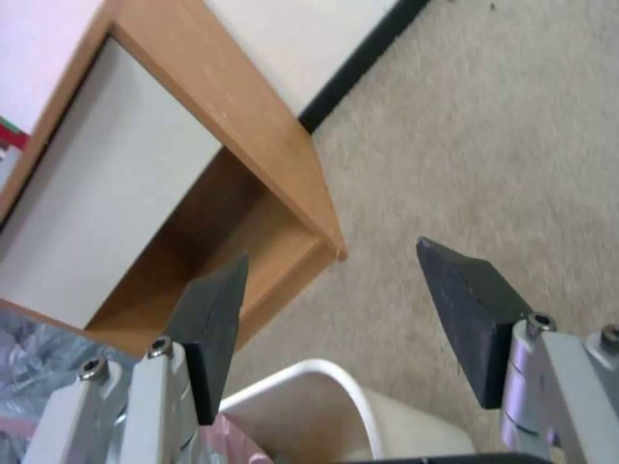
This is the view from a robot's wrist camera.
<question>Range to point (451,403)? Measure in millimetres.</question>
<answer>395</answer>
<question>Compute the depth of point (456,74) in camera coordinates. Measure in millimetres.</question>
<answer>584</answer>
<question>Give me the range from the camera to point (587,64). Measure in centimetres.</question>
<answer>44.4</answer>
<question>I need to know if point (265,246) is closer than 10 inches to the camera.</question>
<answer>no</answer>
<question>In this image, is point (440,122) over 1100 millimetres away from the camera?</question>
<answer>no</answer>
